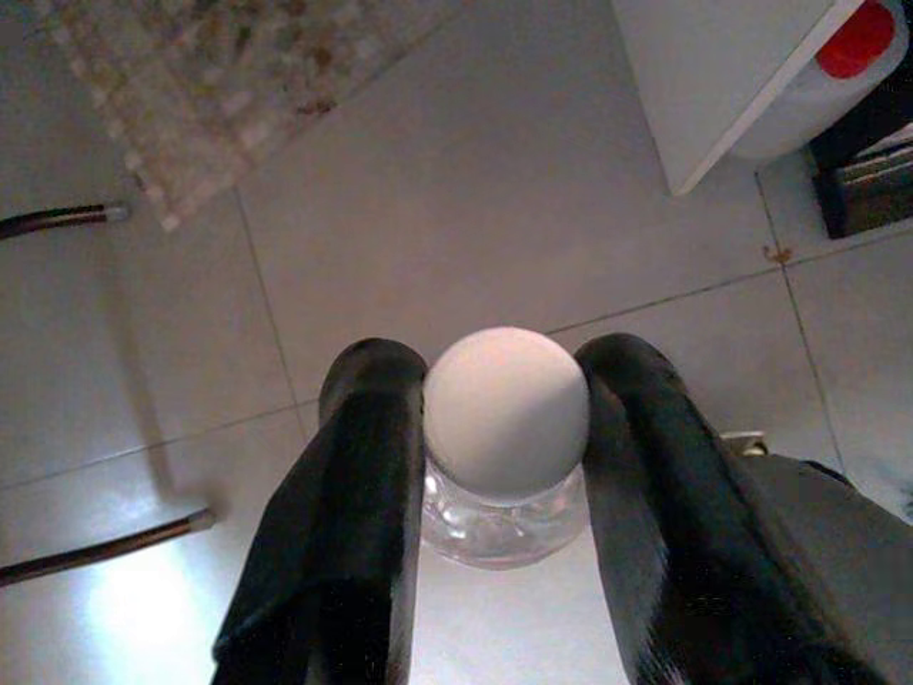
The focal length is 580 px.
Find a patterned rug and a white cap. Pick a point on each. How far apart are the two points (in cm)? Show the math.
Patterned rug: pixel (204, 84), depth ~ 72.7 cm
White cap: pixel (505, 393), depth ~ 8.4 cm
Difference across the image ~ 46.8 cm
Depth difference = 72.7 - 8.4 = 64.3 cm
Total distance = sqrt(difference across the image**2 + depth difference**2) = sqrt(46.8**2 + 64.3**2) = 79.5 cm
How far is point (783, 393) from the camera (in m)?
0.610
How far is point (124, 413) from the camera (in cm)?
79.7
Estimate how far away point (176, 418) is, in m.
0.783
